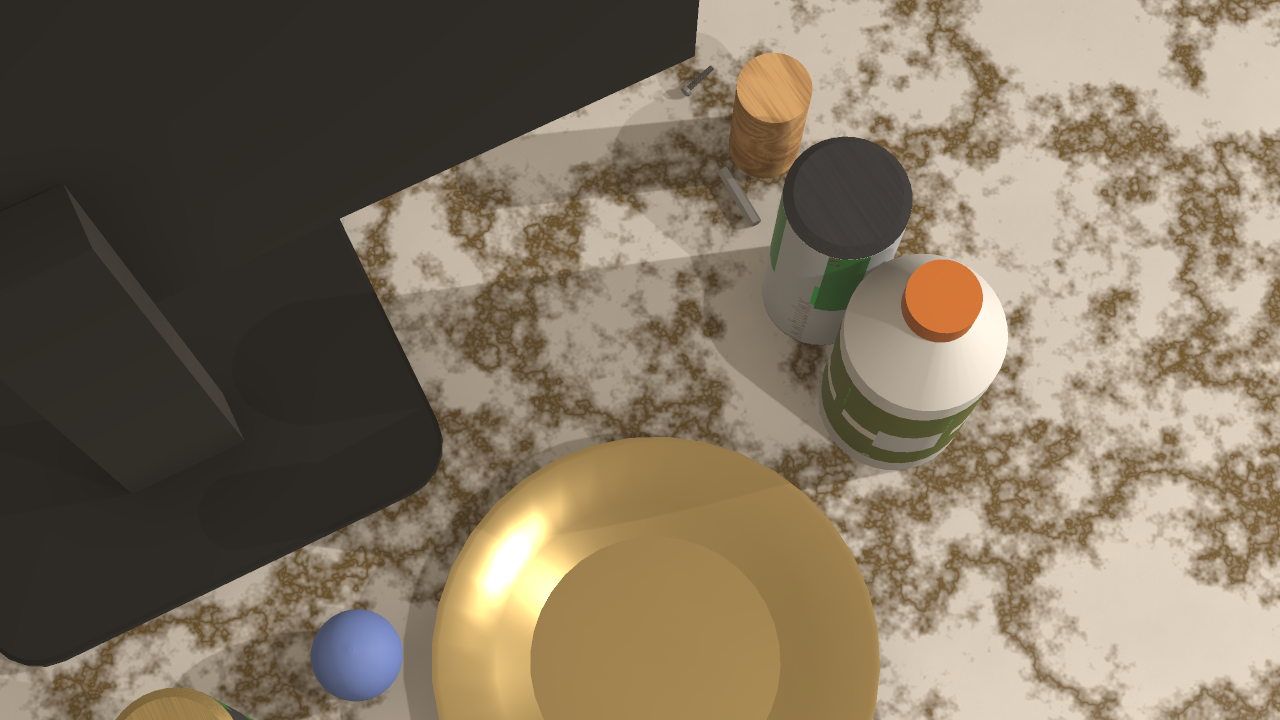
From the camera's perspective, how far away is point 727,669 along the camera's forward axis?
886 mm

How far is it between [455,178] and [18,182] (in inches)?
13.09

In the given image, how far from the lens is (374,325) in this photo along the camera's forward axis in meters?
0.921

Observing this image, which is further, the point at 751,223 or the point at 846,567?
the point at 751,223

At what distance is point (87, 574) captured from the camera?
0.889m

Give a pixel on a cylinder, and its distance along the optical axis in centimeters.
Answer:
[769, 114], 88.8 centimeters

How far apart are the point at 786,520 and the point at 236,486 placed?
0.248 m

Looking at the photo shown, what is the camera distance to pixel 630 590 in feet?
2.937

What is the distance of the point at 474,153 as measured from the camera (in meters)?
0.797

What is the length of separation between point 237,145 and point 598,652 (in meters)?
0.309

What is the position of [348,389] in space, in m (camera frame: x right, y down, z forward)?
(-0.133, 0.014, 0.913)

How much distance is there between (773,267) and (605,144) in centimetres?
12.7

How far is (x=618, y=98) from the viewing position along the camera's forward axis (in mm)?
964

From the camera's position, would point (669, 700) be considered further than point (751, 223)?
No

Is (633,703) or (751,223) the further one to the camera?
(751,223)

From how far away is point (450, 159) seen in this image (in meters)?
0.791

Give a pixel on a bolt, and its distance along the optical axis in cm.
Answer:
[695,82], 96.2 cm

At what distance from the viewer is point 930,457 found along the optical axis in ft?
2.980

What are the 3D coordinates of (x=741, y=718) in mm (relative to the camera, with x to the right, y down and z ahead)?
(45, 158, 880)
